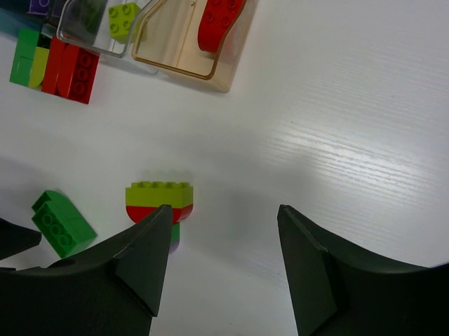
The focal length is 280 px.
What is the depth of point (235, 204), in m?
0.29
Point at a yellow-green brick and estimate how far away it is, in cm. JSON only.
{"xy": [144, 194], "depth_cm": 28.1}
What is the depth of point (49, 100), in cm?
34.3
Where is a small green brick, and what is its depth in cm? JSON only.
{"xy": [58, 220], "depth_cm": 30.9}
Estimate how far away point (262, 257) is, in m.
0.28
